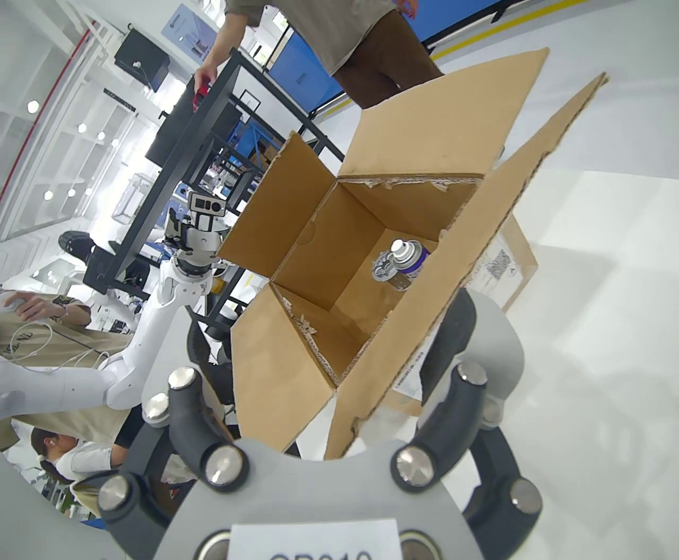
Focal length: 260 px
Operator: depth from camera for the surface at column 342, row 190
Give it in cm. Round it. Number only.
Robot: 48
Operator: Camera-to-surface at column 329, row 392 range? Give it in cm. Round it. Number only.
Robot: 24
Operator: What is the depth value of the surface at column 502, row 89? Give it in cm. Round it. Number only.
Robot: 22
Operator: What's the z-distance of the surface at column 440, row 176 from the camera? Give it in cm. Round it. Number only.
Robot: 26
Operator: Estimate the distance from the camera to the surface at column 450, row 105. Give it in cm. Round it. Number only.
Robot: 27
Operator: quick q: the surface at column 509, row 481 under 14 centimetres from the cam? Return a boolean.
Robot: true
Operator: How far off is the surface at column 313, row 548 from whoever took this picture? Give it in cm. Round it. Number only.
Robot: 4
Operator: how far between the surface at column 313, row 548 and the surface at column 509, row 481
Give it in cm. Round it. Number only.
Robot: 5
